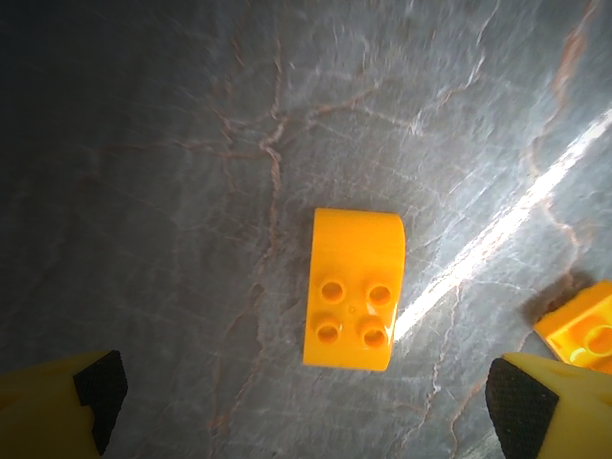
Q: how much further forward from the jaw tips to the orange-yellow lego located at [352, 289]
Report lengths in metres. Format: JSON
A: {"answer_m": 0.039}
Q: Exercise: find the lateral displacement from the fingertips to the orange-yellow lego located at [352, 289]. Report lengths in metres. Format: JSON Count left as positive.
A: {"left_m": -0.016}
